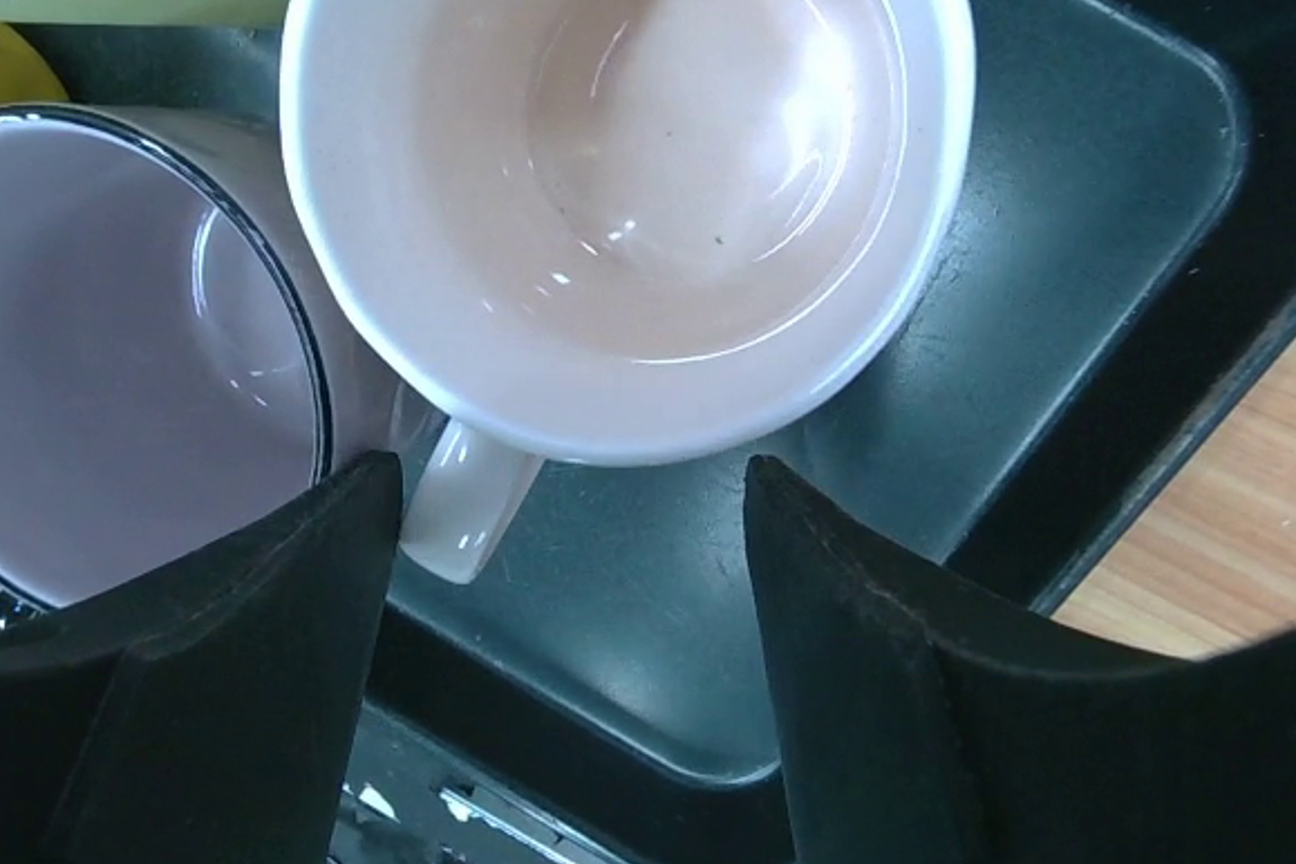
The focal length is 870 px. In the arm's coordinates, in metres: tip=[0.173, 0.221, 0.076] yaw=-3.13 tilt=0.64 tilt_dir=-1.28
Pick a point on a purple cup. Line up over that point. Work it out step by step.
Purple cup: at (79, 372)
Going straight down, the gripper lands at: (633, 379)
Gap right in the image ≈ -0.102 m
Gap up in the image ≈ 0.011 m
Image right, in the arm's axes = (cos(yaw), sin(yaw)) = (cos(-3.13), sin(-3.13)) = (-1.000, -0.012)
Image up, in the arm's axes = (-sin(yaw), cos(yaw)) = (0.012, -1.000)
Move = gap right × image right + gap up × image up = -0.102 × (-1.000, -0.012) + 0.011 × (0.012, -1.000) = (0.102, -0.010) m
New position = tip + move = (0.173, 0.221) + (0.102, -0.010) = (0.275, 0.211) m
Distance to move = √(0.102² + (-0.010)²) = 0.102 m
Lined up before moving (within 0.02 m)? 0.102 ≥ 0.02, so no
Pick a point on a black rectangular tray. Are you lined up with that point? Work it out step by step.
Black rectangular tray: at (1118, 260)
Going straight down, the gripper lands at: (633, 379)
Gap right in the image ≈ 0.101 m
Gap up in the image ≈ 0.032 m
Image right, in the arm's axes = (cos(yaw), sin(yaw)) = (cos(-3.13), sin(-3.13)) = (-1.000, -0.012)
Image up, in the arm's axes = (-sin(yaw), cos(yaw)) = (0.012, -1.000)
Move = gap right × image right + gap up × image up = 0.101 × (-1.000, -0.012) + 0.032 × (0.012, -1.000) = (-0.101, -0.033) m
New position = tip + move = (0.173, 0.221) + (-0.101, -0.033) = (0.072, 0.188) m
Distance to move = √((-0.101)² + (-0.033)²) = 0.106 m
Lined up (within 0.02 m)? 0.106 ≥ 0.02, so no
